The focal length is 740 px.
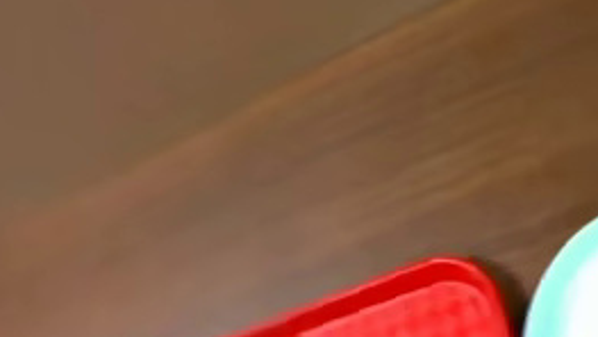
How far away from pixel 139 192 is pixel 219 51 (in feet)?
0.644

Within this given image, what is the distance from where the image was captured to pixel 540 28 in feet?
1.772

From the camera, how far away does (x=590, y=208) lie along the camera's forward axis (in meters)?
0.465

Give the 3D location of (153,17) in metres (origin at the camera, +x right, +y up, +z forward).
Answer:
(-0.112, 0.120, 0.595)

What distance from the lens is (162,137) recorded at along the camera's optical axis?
73.4 centimetres

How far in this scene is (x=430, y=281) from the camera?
1.683ft

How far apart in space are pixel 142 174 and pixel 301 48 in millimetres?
230

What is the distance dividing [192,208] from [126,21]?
190 millimetres

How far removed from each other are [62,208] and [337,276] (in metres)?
0.382

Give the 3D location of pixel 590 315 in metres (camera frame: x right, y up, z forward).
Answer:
(0.176, -0.089, 0.429)

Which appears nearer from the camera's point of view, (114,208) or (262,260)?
(262,260)

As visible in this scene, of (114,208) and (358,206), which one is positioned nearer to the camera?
(358,206)

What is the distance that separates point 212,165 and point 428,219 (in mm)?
247

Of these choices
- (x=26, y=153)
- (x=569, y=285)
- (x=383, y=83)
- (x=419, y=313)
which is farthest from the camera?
(x=26, y=153)

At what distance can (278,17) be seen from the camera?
60.8 centimetres

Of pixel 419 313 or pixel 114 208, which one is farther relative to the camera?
pixel 114 208

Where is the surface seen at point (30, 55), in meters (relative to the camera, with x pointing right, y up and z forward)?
(-0.213, 0.091, 0.619)

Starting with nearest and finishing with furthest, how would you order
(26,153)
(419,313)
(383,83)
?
(419,313) < (383,83) < (26,153)

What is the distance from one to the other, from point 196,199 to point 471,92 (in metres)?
0.283

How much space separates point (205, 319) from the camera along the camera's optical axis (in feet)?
2.098

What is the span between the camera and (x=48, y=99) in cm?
67.0

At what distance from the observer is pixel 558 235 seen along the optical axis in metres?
0.472

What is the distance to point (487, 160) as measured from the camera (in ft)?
1.726
